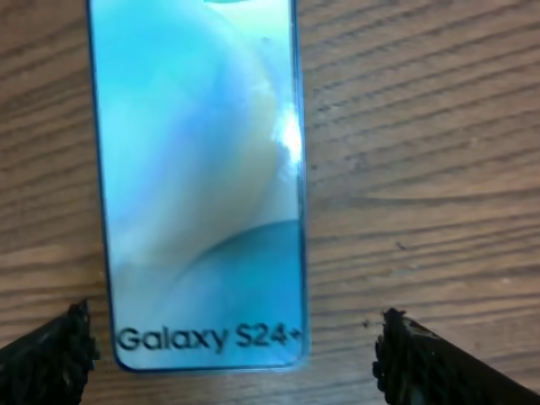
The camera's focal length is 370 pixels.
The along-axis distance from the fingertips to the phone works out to 0.050 m.
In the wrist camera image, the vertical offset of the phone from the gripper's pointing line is 0.023 m up.
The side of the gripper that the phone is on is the left.
